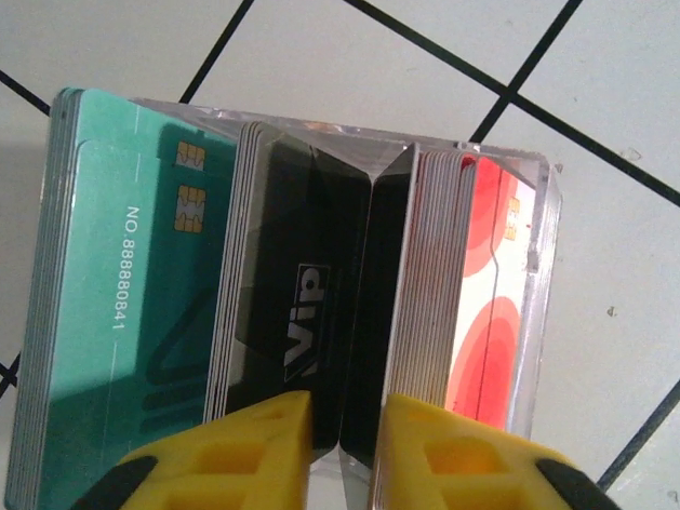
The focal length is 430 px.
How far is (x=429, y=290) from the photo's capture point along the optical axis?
94 mm

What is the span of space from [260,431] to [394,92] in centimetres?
12.3

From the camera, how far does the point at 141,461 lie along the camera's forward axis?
2.49 inches

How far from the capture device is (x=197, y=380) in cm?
11.1

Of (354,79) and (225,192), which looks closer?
(225,192)

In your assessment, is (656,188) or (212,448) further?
(656,188)

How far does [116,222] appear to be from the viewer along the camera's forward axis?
8.9 cm

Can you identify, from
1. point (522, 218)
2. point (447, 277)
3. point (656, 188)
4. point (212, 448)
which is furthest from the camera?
point (656, 188)

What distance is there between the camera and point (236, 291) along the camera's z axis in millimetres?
90

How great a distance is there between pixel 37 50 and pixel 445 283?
0.191 m

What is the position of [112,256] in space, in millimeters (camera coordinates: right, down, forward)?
(-47, 0, 89)

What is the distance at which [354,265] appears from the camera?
12.5cm

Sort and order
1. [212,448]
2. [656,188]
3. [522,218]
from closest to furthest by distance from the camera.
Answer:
[212,448] < [522,218] < [656,188]

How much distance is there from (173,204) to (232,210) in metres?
0.019

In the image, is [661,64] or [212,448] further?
[661,64]

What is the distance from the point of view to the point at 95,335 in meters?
0.087

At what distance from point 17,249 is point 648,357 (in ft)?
0.784

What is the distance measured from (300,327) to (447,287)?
38 mm

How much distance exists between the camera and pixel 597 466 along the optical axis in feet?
0.459

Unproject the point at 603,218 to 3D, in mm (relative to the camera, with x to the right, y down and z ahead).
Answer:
(87, -12, 141)

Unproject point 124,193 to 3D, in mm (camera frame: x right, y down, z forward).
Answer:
(-45, -13, 90)

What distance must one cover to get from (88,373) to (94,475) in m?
0.023

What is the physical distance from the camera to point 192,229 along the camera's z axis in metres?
0.105
